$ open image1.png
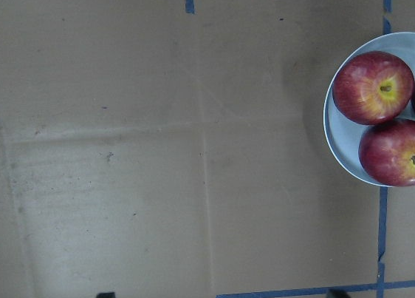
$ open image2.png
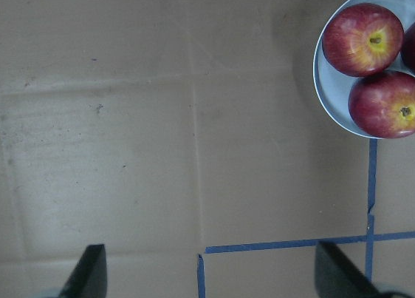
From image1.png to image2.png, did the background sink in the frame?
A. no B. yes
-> A.
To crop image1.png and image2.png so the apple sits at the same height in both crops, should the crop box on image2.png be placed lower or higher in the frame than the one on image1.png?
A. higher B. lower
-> A.
